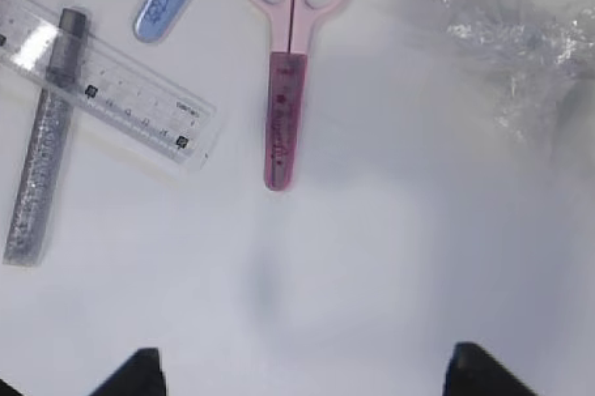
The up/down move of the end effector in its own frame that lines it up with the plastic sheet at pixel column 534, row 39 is 26 mm up.
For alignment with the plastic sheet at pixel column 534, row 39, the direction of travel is right.
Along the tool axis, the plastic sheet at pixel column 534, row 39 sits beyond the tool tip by 231 mm.
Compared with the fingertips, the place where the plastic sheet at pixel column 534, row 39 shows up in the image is higher.
